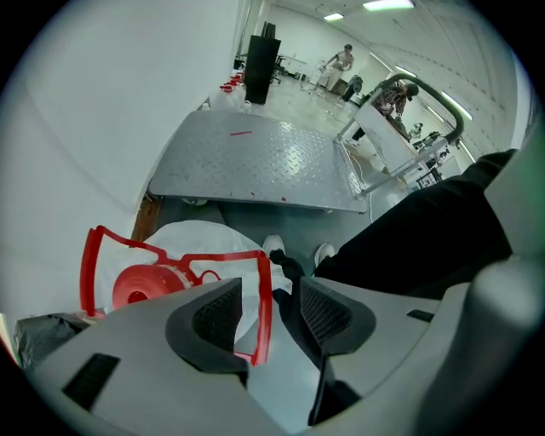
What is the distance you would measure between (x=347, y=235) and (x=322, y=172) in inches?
17.21

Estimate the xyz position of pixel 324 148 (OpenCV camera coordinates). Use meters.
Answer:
(0.340, -0.442, 0.728)

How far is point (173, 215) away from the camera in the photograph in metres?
0.542

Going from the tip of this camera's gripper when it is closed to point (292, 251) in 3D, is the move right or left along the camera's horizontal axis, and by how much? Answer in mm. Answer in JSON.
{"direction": "right", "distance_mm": 98}

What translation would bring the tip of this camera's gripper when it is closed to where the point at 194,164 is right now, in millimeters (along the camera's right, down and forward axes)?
(-329, -276, 361)

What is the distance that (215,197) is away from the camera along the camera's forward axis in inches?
17.87

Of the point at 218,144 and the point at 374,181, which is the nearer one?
the point at 218,144

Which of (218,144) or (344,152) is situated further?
(344,152)

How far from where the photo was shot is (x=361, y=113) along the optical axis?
0.555 meters

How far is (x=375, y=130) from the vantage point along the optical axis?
0.487 m

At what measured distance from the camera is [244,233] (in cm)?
60.2

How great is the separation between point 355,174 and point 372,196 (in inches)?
20.01

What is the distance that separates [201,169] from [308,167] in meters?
0.505

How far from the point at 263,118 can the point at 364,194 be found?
0.749 metres

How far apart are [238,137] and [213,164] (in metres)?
0.219

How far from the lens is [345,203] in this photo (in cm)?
60.8

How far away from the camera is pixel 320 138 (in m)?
0.765

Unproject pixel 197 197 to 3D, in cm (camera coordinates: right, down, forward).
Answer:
(-27.6, -7.7, 43.7)

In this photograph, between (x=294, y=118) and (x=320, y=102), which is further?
(x=320, y=102)

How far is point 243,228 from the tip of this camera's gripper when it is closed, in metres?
0.517

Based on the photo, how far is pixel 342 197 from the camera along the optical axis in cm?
61.5

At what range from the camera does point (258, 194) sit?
1.636ft

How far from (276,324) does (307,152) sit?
2.933ft

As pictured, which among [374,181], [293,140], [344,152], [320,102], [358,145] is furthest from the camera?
[320,102]

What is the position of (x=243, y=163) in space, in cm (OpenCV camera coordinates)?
(-11.9, -23.5, 53.0)

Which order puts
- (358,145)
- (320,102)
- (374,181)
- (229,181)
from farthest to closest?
(320,102) > (358,145) > (374,181) > (229,181)

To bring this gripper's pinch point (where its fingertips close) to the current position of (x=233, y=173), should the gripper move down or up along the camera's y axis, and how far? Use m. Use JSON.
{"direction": "up", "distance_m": 0.236}
